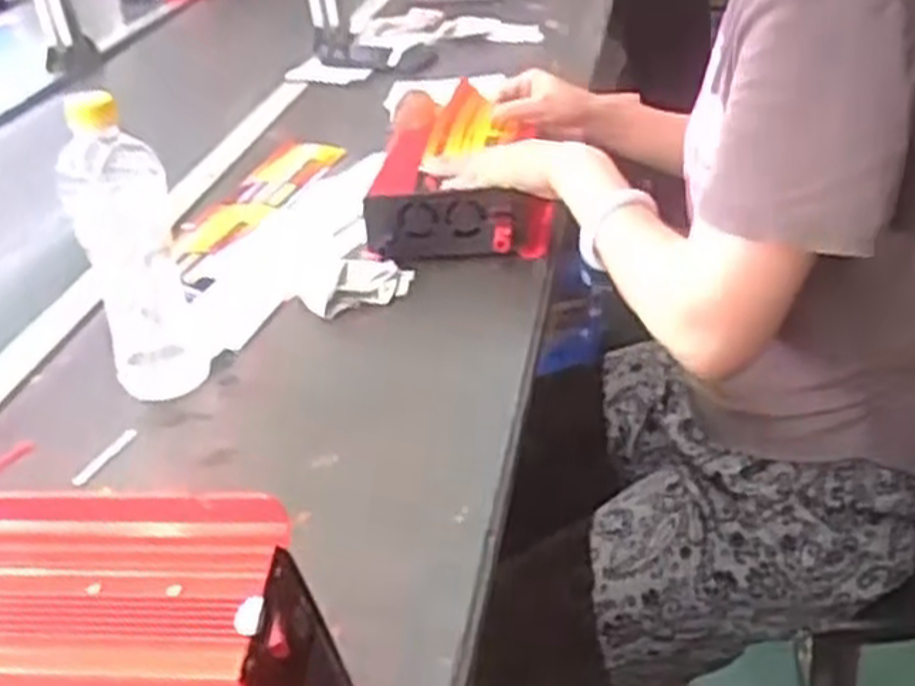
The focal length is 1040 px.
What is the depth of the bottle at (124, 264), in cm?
73.2
